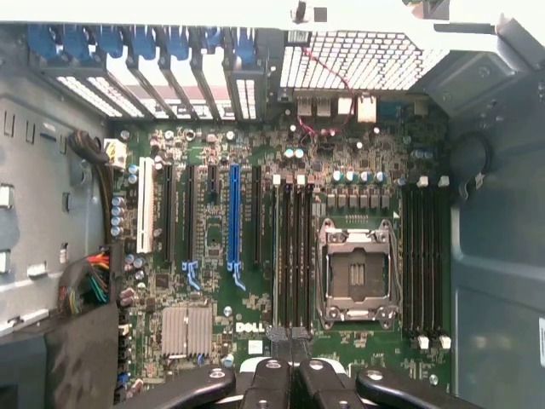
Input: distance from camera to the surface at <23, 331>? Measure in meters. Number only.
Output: 0.197
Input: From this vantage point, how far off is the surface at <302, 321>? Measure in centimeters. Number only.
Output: 31.3
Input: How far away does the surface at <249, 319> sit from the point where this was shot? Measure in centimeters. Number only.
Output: 31.5
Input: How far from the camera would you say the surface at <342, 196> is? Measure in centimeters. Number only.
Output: 31.6
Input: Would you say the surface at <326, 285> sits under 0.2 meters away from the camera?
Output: no
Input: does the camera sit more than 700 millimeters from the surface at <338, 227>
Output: no
